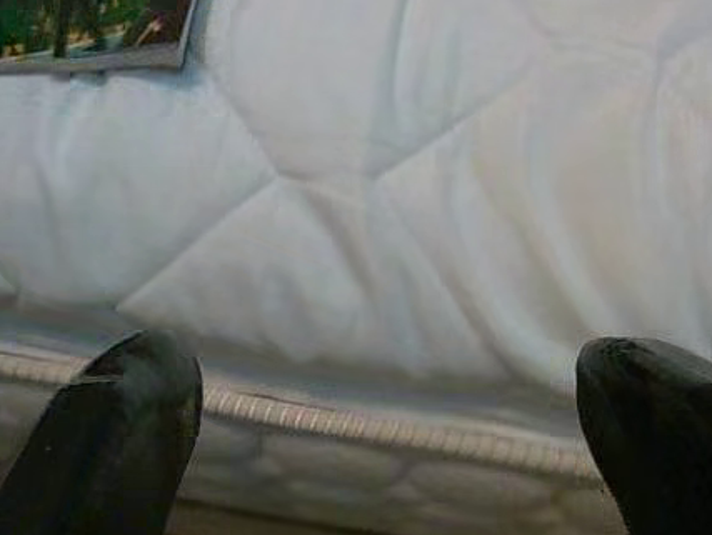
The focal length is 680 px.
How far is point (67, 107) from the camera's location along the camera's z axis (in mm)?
247

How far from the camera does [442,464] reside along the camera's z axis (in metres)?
0.295

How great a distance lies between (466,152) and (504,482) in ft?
0.499

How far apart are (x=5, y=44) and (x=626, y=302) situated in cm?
24.3

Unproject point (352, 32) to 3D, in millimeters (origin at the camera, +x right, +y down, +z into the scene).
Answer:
(-2, -86, 252)

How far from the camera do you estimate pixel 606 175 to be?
0.763ft

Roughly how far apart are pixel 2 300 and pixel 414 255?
6.30 inches

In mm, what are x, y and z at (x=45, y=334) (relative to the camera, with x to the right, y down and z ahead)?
(-127, 28, 272)

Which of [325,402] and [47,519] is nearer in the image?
[47,519]

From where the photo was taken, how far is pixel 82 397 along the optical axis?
7.1cm

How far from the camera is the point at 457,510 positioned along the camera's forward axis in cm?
34.5

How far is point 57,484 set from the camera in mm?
60

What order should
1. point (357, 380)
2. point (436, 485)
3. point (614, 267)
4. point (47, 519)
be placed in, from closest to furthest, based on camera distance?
point (47, 519)
point (614, 267)
point (357, 380)
point (436, 485)

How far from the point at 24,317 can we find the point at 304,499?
18.8cm

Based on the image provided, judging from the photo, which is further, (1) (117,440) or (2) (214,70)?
(2) (214,70)

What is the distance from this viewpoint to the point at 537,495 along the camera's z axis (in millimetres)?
306

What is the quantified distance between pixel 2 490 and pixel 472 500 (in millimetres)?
299

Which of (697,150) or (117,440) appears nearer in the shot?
(117,440)

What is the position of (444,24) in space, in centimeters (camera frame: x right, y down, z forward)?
(3.2, -8.9, 25.2)

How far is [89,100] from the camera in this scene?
24.8 centimetres

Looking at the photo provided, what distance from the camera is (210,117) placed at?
0.802 feet

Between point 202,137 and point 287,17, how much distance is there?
0.057m

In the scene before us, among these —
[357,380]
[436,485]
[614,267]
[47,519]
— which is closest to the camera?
[47,519]
